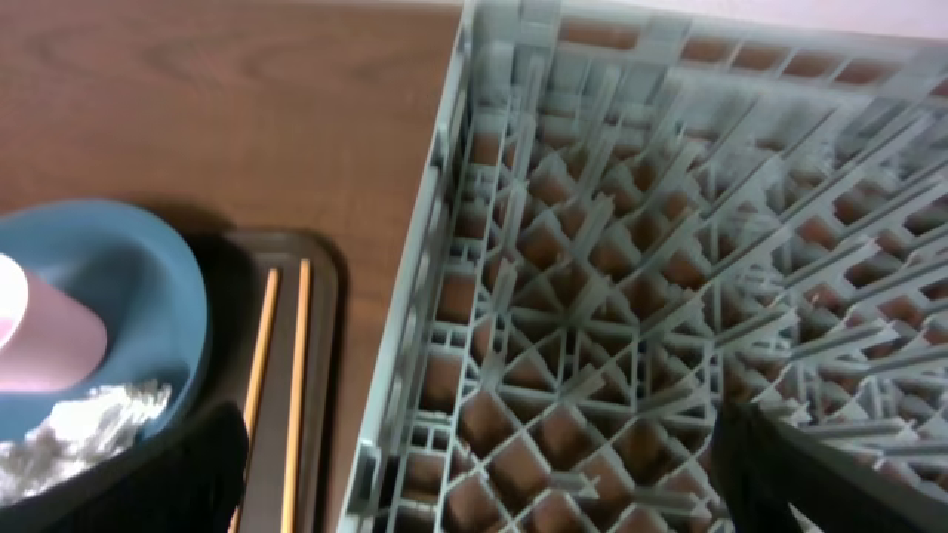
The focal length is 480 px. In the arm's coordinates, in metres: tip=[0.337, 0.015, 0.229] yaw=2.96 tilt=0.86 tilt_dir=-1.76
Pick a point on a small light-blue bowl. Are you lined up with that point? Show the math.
Small light-blue bowl: at (104, 250)
Spot straight below the gripper: (465, 468)
Error right in the picture: about -0.265 m
Error up in the picture: about 0.143 m
Picture right, in the arm's axes = (cos(yaw), sin(yaw)) = (cos(2.96), sin(2.96)) = (-0.984, 0.181)
Picture up, in the arm's axes = (-sin(yaw), cos(yaw)) = (-0.181, -0.984)
Move = error right * picture right + error up * picture up = -0.265 * (-0.984, 0.181) + 0.143 * (-0.181, -0.984) = (0.235, -0.189) m
Target = tip + move = (0.337, 0.015) + (0.235, -0.189) = (0.572, -0.174) m
Length of the move = sqrt(0.235^2 + (-0.189)^2) = 0.302 m
Lined up (within 0.02 m)? 0.302 >= 0.02, so no
